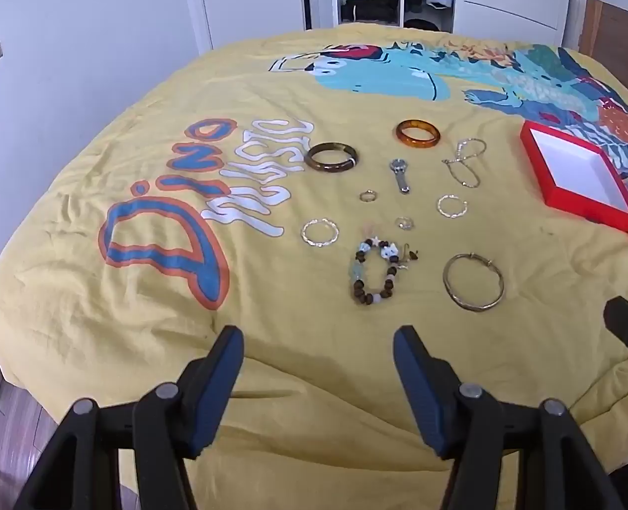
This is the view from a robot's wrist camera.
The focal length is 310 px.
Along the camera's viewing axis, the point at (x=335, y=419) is 0.20 m out.
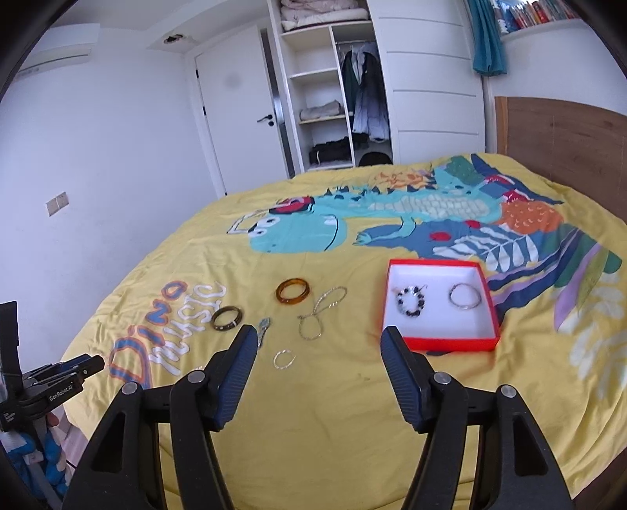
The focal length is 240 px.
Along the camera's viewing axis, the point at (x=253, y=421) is 0.30 m out.
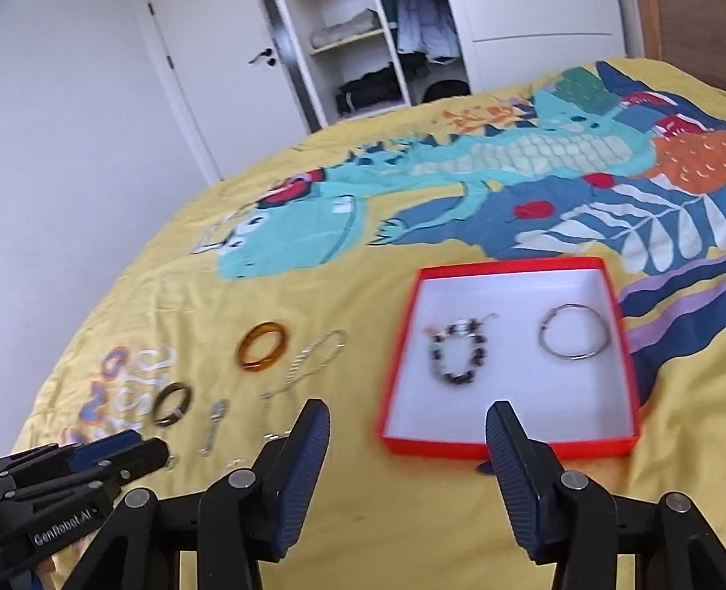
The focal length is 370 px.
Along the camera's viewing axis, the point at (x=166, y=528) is 0.06 m out.
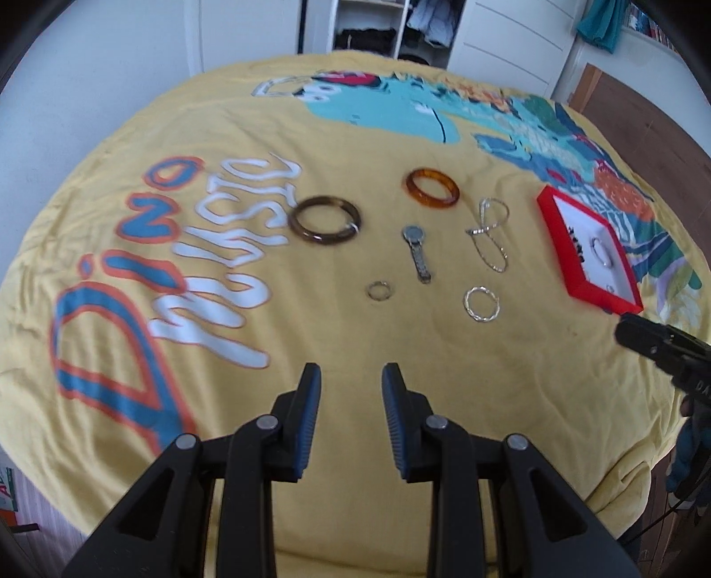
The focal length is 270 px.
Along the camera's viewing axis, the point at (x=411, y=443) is 0.07 m out.
